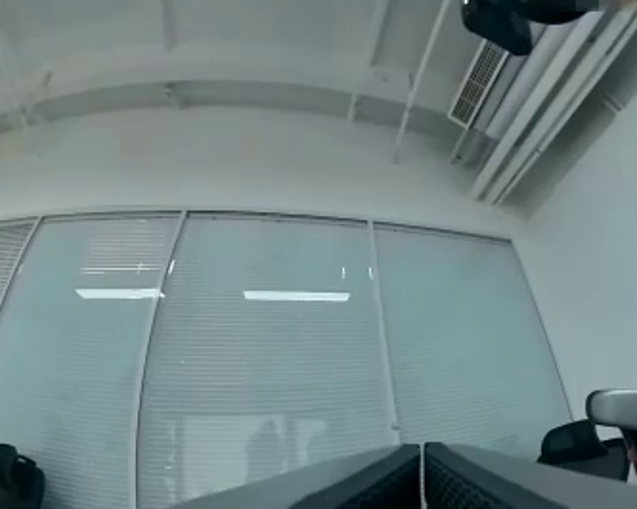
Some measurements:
Say which is more distant from the camera: pixel (542, 291) or pixel (569, 389).
Answer: pixel (542, 291)
Say which is more distant from the camera: pixel (408, 165) or pixel (548, 299).
Answer: pixel (408, 165)
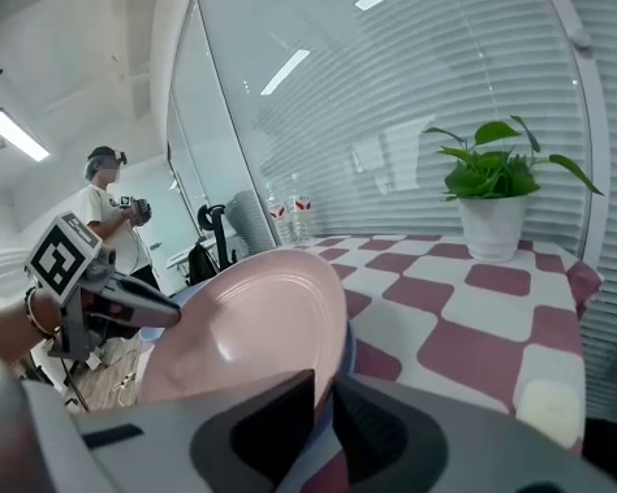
Say which is more distant from the camera: pixel (503, 207) or pixel (155, 200).
Answer: pixel (155, 200)
Say which is more distant from the camera: pixel (352, 204) or pixel (247, 405).
Answer: pixel (352, 204)
